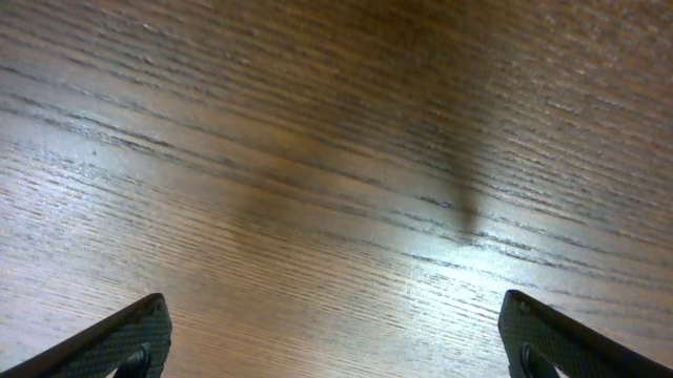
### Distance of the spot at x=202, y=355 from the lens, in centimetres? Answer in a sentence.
I'd estimate 13.9 centimeters.

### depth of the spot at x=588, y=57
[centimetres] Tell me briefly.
7.8 centimeters.

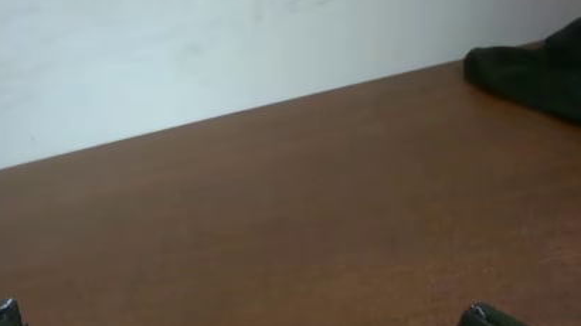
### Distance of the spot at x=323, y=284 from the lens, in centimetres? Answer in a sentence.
I'd estimate 33.5 centimeters.

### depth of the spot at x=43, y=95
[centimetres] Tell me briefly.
59.1 centimeters.

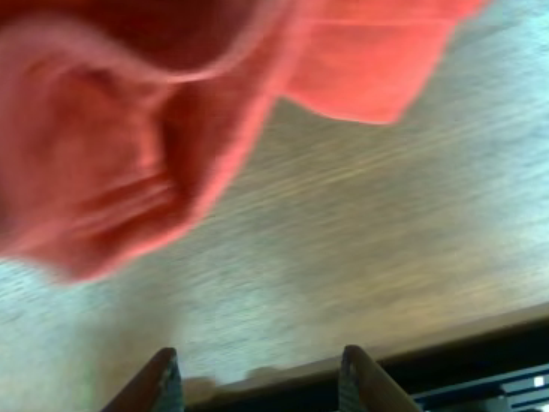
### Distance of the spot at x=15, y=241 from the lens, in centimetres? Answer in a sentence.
I'd estimate 17.1 centimeters.

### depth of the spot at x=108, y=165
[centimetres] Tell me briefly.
15.3 centimeters.

